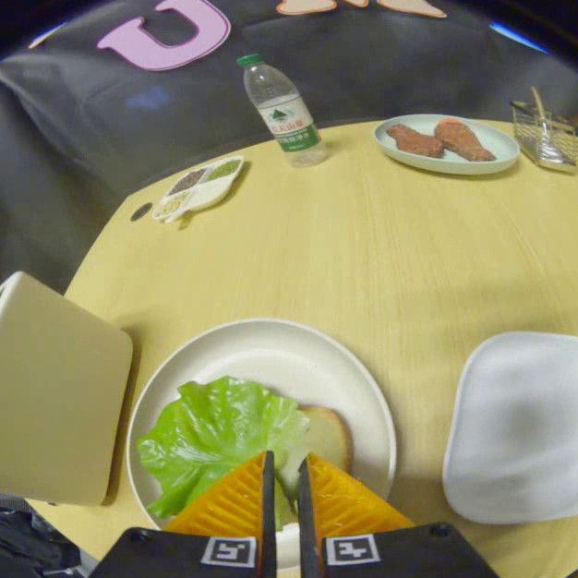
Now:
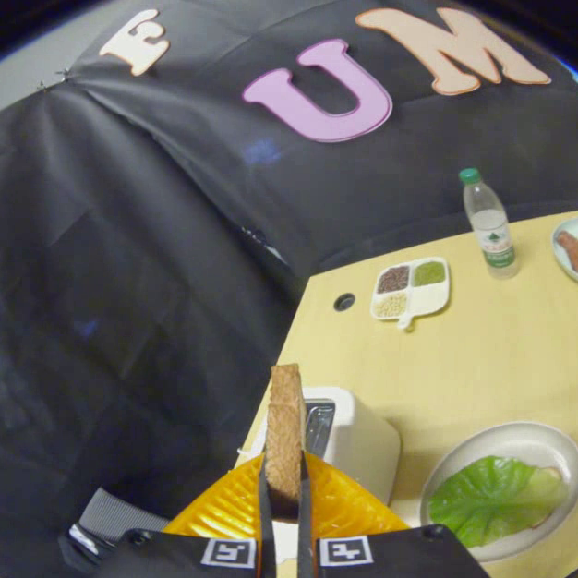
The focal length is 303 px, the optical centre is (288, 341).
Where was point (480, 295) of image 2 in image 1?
[270, 184]
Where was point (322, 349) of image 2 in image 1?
[108, 258]
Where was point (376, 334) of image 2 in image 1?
[154, 236]
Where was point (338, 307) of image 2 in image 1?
[135, 216]
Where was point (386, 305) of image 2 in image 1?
[168, 205]
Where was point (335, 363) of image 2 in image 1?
[112, 270]
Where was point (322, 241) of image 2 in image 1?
[142, 159]
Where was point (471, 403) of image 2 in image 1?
[220, 298]
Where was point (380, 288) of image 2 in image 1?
[172, 191]
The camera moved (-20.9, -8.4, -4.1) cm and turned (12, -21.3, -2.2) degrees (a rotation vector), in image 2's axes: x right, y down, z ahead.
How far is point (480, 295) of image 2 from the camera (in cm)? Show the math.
In image 1: (270, 184)
Lens distortion: too large to triangulate
Estimated depth: about 46.7 cm
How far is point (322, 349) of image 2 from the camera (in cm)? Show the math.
In image 1: (108, 258)
Lens distortion: too large to triangulate
Estimated depth: about 63.2 cm
